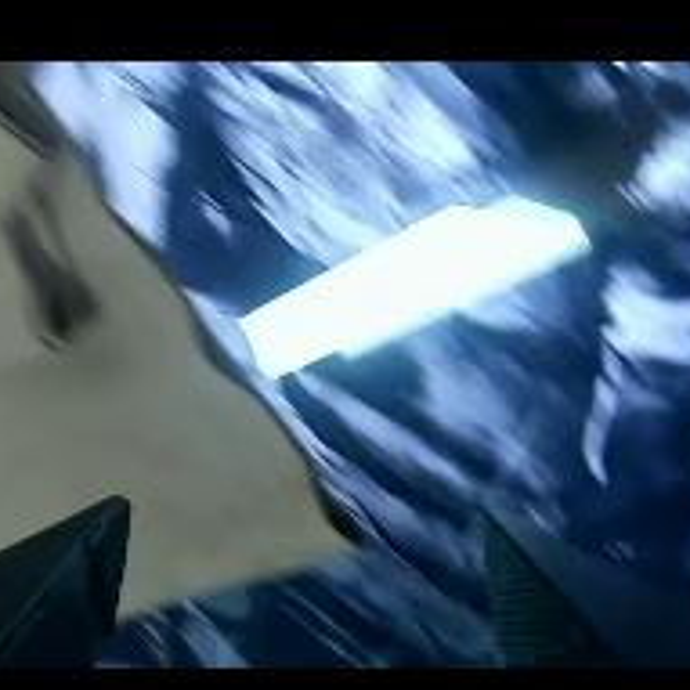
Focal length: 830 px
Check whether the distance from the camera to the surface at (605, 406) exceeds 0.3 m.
no

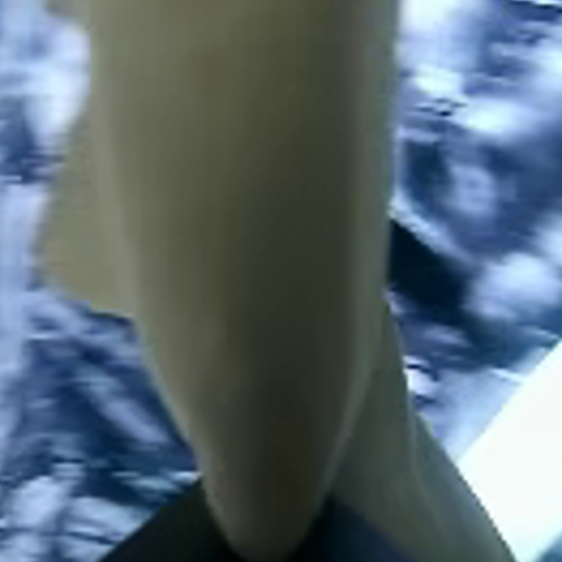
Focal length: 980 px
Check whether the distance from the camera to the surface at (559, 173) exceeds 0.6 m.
no

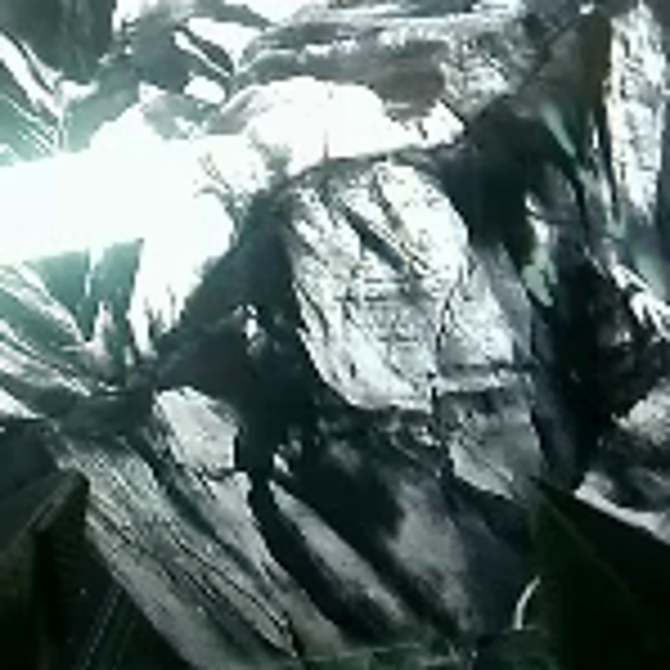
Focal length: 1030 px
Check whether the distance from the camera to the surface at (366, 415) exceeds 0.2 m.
yes

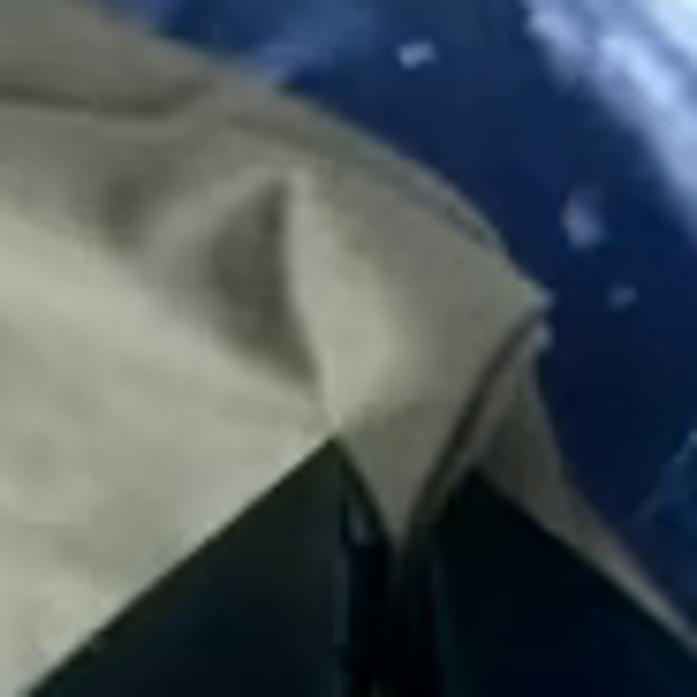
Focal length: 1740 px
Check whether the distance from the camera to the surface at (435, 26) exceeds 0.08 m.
yes

